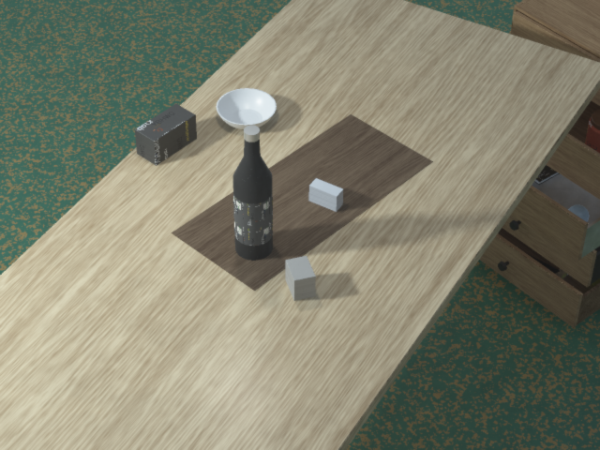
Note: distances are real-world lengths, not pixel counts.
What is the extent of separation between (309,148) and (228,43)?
168.3cm

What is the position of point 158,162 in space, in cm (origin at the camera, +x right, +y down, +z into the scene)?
(-30.3, -13.4, 300.8)

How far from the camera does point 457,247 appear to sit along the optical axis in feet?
9.270

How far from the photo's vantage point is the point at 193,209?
290.4cm

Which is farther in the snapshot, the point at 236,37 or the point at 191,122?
the point at 236,37

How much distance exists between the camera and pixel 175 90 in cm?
446.4

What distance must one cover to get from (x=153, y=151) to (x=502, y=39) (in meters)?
0.930

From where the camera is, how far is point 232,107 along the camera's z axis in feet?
10.308

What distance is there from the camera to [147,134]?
9.769 feet

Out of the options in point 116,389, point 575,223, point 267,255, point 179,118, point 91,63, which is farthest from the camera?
point 91,63

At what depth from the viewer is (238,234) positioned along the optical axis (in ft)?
9.061

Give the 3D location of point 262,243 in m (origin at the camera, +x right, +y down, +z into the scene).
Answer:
(-0.073, 0.036, 2.766)

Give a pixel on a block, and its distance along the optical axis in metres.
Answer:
(325, 194), 2.885 metres

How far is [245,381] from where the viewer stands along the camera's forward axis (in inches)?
100.67

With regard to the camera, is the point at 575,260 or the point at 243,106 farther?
the point at 575,260

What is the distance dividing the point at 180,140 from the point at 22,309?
1.834ft

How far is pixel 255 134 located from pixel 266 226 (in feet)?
0.721

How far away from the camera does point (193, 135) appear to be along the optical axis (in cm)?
305.9
